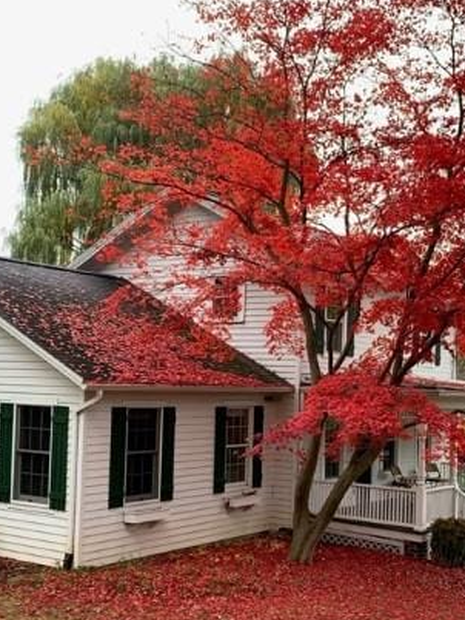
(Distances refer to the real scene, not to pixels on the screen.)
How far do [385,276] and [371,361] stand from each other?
1901mm

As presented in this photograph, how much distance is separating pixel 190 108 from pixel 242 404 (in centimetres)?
567

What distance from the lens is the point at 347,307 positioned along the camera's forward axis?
1269 cm

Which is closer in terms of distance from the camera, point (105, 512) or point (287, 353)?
point (105, 512)

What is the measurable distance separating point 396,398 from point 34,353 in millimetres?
5789

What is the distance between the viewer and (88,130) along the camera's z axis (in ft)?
95.5

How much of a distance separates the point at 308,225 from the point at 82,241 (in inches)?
654

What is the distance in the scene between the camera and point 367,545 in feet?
50.3

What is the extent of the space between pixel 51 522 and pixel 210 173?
639cm

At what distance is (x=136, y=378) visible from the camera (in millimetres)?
12260

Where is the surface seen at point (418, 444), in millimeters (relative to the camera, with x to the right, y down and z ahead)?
(4562, 3303, 18256)

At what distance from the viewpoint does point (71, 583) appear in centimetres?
1065

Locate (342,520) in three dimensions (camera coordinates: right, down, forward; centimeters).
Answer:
(233, 444, 1559)

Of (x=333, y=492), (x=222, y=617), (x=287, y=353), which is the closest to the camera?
(x=222, y=617)

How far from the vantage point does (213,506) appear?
568 inches

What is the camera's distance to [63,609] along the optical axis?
9.31 m

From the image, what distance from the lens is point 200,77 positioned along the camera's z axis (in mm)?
26173

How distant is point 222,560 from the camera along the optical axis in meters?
12.9

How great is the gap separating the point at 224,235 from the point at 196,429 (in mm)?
3588

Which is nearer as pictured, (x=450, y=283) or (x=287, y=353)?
(x=450, y=283)

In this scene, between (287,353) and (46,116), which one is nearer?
(287,353)

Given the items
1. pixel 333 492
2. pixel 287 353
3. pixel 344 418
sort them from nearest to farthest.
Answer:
pixel 344 418 → pixel 333 492 → pixel 287 353

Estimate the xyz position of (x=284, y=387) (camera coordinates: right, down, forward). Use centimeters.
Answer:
(107, 161, 1556)
